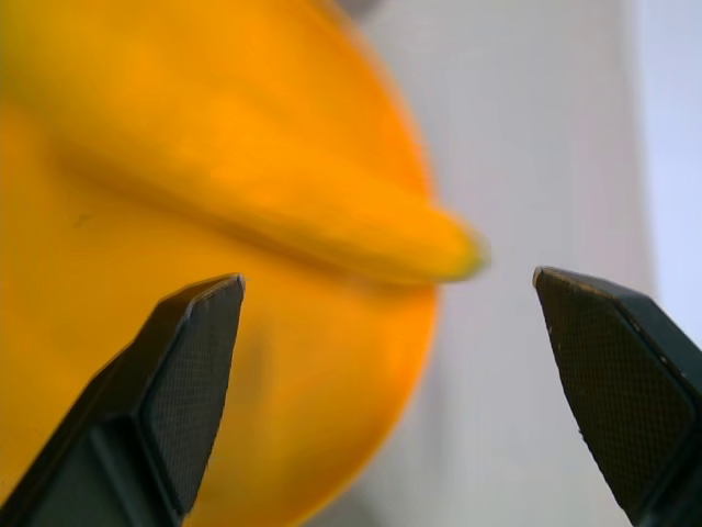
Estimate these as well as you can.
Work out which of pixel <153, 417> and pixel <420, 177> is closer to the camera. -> pixel <153, 417>
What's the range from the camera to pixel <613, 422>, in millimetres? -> about 72 mm
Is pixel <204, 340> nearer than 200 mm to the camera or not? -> yes
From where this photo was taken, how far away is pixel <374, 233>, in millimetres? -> about 170 mm
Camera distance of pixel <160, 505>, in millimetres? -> about 64 mm
